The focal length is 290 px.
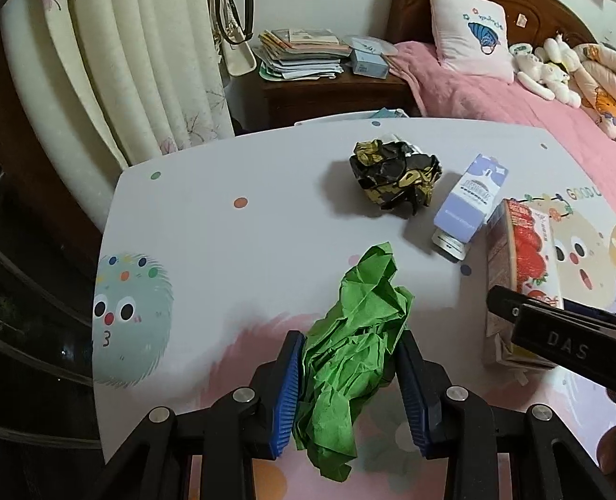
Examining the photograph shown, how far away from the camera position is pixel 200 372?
7.20 inches

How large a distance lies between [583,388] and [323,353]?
0.26 metres

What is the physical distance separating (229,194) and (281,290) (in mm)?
115

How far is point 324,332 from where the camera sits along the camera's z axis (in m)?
0.10

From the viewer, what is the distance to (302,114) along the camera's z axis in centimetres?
85.3

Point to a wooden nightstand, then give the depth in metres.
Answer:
(331, 87), 0.778 metres

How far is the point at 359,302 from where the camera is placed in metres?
0.11

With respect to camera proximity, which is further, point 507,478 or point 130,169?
point 130,169

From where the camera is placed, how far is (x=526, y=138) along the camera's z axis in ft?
1.11

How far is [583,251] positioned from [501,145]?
187mm

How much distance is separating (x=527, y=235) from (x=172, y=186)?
13.40 inches

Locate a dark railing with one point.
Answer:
[15,300]

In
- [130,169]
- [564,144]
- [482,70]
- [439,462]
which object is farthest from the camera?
[482,70]

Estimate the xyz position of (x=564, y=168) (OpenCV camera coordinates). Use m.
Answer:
(0.394, -0.139, 0.307)

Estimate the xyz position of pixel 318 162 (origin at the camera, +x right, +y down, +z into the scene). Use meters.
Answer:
(0.009, -0.091, 0.291)

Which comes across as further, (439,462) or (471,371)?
(471,371)

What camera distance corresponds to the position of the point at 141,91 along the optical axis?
0.31 meters

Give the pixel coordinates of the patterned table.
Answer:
(241, 253)

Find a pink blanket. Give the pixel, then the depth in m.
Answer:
(501, 102), 0.663 m

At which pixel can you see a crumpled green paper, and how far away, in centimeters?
[355,361], 9.8 centimeters

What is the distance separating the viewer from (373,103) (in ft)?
2.75

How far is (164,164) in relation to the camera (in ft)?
1.00
